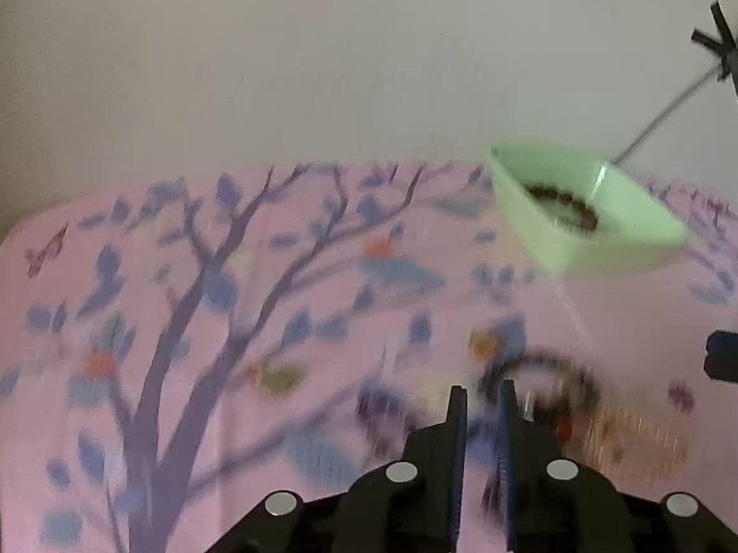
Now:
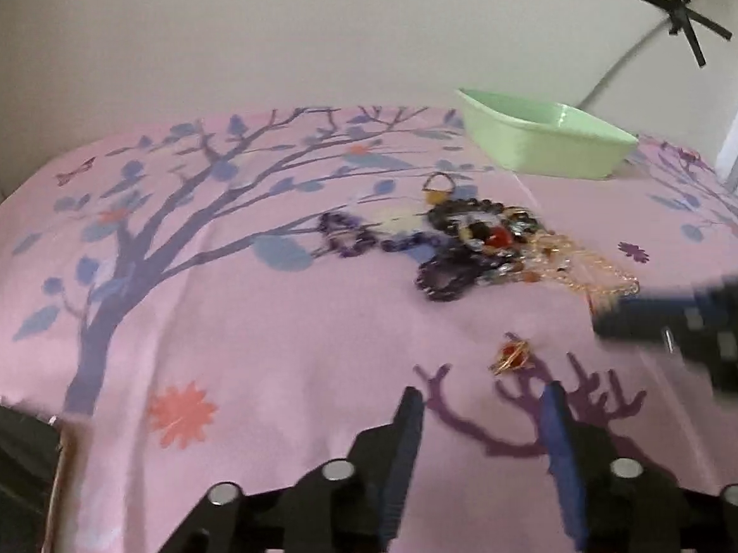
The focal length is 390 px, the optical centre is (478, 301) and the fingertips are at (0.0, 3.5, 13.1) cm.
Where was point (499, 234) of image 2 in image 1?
[563, 421]
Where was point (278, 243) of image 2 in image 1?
[313, 447]
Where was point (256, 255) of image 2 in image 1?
[290, 466]
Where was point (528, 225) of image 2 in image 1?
[586, 390]
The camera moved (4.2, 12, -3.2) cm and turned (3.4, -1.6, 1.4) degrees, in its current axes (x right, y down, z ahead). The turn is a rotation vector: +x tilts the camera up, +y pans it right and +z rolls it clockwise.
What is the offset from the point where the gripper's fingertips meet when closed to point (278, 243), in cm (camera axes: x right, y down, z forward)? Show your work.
Same point in image 1: (313, 447)
Lens distortion: too large to triangulate
Depth ≈ 20.7 cm
Right of the camera ≈ -11.9 cm
Down from the camera ≈ -3.4 cm
From the fingertips = (right, down, depth) - fingertips = (-11.9, -3.4, 20.7) - (0.0, 3.5, 13.1) = (-11.9, -6.9, 7.6) cm
Between the fingers? no
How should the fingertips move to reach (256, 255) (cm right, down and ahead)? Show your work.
Same point in image 1: (290, 466)
Lens distortion: too large to triangulate
Depth ≈ 19.6 cm
Right of the camera ≈ -12.8 cm
Down from the camera ≈ -2.6 cm
From the fingertips = (right, down, depth) - fingertips = (-12.8, -2.6, 19.6) - (0.0, 3.5, 13.1) = (-12.8, -6.1, 6.5) cm
Between the fingers? no
